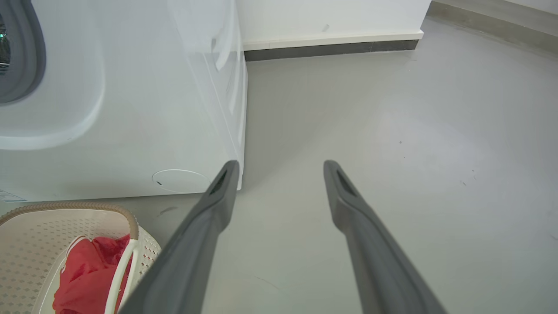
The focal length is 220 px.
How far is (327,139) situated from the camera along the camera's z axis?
2.007ft

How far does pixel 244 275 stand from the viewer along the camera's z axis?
0.42m

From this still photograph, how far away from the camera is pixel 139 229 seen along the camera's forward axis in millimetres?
341

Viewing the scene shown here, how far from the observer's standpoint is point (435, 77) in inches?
29.31

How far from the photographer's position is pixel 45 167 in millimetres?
376

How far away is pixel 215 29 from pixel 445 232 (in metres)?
0.61

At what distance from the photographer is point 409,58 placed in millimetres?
820

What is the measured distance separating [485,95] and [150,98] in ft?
3.17

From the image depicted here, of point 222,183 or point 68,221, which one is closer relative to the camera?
point 222,183

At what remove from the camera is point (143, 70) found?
0.776 feet

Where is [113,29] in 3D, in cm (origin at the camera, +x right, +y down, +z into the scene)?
(-15.8, -12.0, 19.8)

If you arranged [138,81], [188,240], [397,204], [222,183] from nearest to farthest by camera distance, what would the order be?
[188,240] < [222,183] < [138,81] < [397,204]

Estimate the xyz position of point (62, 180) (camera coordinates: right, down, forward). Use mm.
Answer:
(-440, 54, 418)

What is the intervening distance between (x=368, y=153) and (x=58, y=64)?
61.8 cm

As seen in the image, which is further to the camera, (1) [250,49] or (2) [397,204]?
(1) [250,49]

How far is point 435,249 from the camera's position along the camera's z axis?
427mm

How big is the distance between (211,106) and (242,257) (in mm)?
316

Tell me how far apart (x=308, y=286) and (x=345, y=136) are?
0.40 m

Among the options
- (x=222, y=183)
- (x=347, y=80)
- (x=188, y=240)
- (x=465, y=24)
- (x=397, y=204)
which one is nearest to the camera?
(x=188, y=240)

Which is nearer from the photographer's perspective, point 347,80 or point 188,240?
point 188,240

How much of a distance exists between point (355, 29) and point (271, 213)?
28.45 inches

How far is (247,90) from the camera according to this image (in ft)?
2.50

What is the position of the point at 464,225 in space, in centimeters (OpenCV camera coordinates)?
(41.1, 15.7, 45.1)
